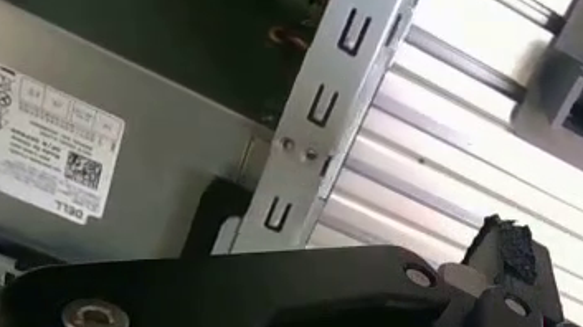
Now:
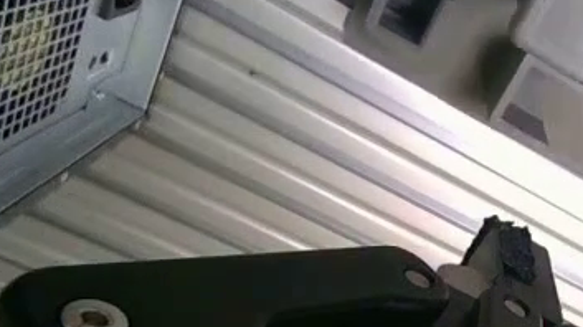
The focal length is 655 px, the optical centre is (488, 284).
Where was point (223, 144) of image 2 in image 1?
[391, 224]
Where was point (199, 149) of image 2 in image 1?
[368, 229]
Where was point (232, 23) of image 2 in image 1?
[408, 120]
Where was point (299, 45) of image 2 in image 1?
[468, 136]
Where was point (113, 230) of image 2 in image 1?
hidden
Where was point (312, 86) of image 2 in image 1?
[477, 171]
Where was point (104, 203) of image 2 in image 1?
hidden
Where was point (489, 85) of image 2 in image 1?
out of view
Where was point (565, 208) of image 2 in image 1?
out of view
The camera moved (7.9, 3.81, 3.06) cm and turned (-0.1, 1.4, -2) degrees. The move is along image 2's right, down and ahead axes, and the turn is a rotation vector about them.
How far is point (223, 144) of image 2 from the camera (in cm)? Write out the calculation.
In image 1: (391, 224)
Lens distortion: small
Corrected for the turn = (391, 224) rotated by (0.1, -1.4, 2) degrees = (377, 219)
Disparity in x = 377 - 223 = 154 px
Pixels from centre = 377 - 488 = -111 px
Depth = (focal length · move right - pixels from centre · move ahead) / disparity = (655 · 7.9 - (-111) · 3.06) / 154 = (5174.5 - (-339.66)) / 154 = 5514.16 / 154 = 35.8 cm
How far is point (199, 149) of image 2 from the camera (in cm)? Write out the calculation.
In image 1: (368, 229)
Lens distortion: small
Corrected for the turn = (368, 229) rotated by (0.1, -1.4, 2) degrees = (353, 223)
Disparity in x = 353 - 199 = 154 px
Pixels from centre = 353 - 488 = -135 px
Depth = (focal length · move right - pixels from centre · move ahead) / disparity = (655 · 7.9 - (-135) · 3.06) / 154 = (5174.5 - (-413.1)) / 154 = 5587.6 / 154 = 36.3 cm
